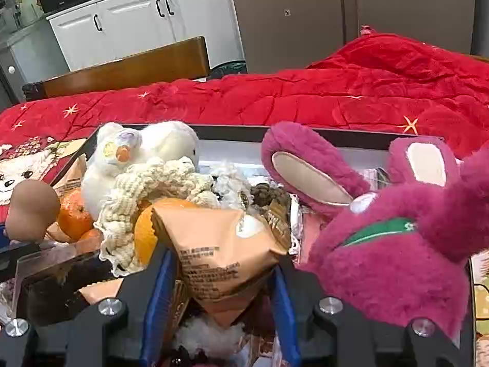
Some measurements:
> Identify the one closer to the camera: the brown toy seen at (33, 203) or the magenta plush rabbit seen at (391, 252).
the magenta plush rabbit
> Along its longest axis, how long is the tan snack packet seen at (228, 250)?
43 millimeters
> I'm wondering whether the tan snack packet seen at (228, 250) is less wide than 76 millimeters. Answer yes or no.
yes
